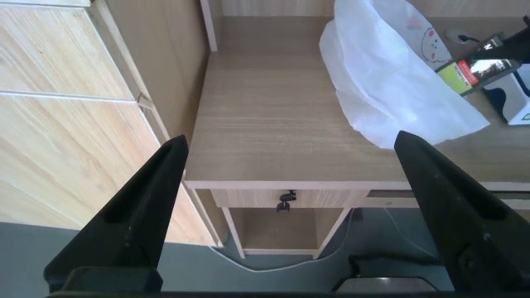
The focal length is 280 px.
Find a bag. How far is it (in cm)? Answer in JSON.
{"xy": [382, 44], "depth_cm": 42.7}
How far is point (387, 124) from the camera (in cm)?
42.4
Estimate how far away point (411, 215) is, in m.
1.12
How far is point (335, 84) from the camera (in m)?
0.52
